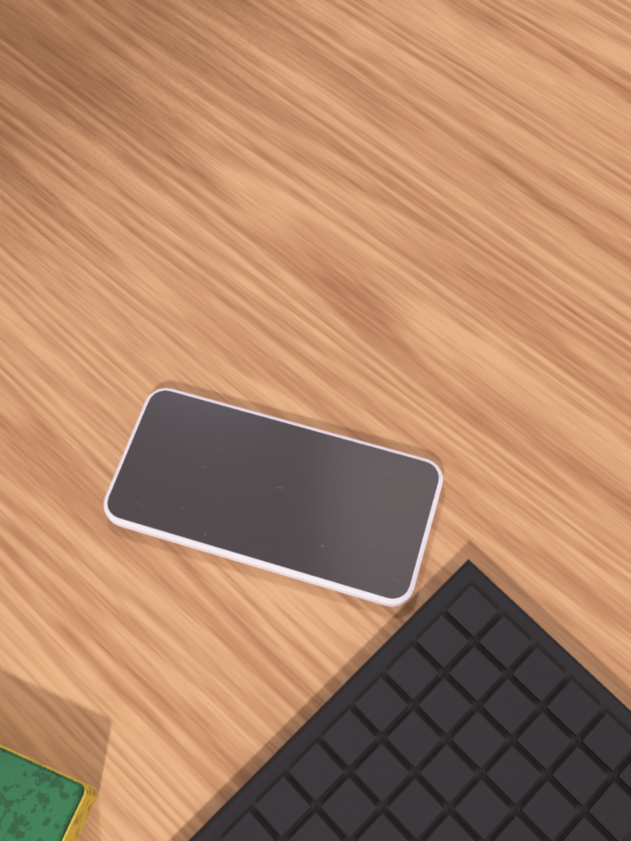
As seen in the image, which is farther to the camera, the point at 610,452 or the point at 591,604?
the point at 610,452

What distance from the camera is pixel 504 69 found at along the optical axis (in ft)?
1.872

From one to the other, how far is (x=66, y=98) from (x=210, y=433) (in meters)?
0.238

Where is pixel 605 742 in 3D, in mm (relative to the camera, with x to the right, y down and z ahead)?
(120, 133, 400)

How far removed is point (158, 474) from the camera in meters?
0.461

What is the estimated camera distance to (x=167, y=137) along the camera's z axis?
554 millimetres

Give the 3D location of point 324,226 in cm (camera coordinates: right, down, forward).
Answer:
(0.5, -10.6, 52.8)

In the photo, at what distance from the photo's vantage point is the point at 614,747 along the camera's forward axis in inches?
15.72

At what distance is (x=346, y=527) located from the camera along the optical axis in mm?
449

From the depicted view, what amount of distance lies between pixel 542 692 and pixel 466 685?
0.105ft

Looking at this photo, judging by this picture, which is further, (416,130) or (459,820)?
(416,130)

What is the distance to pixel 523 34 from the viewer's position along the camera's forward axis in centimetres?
58.1

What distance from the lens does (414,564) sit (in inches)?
17.37

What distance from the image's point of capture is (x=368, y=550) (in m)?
0.444

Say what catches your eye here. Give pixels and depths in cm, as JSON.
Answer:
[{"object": "phone", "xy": [277, 495], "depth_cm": 45.6}]

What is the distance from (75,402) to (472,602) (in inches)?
8.58

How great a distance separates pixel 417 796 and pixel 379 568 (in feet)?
0.322

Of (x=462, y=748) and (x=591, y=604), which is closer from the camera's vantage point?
(x=462, y=748)
